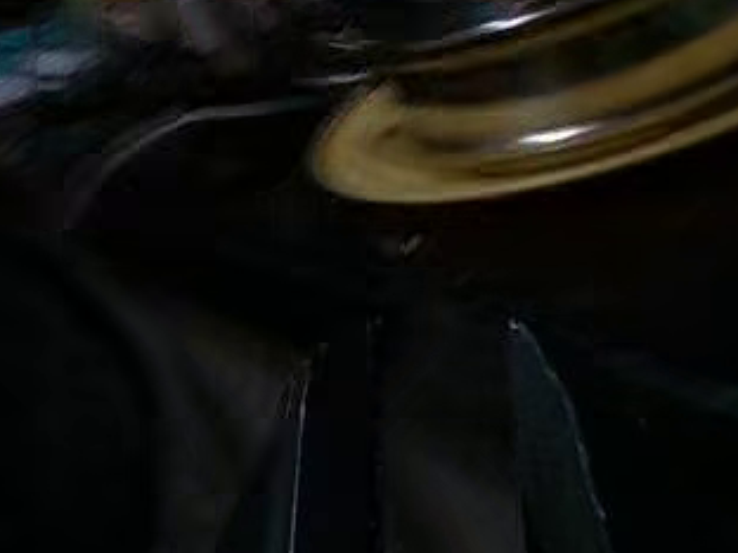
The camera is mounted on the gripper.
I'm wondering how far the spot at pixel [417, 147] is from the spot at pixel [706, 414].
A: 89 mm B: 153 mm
B
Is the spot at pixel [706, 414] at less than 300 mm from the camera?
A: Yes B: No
A
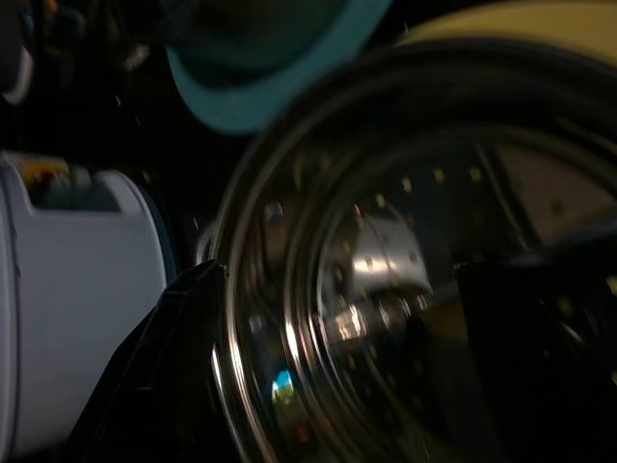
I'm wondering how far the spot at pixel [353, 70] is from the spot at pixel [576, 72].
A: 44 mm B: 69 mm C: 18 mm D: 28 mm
B
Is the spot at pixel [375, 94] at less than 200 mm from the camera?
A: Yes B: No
A
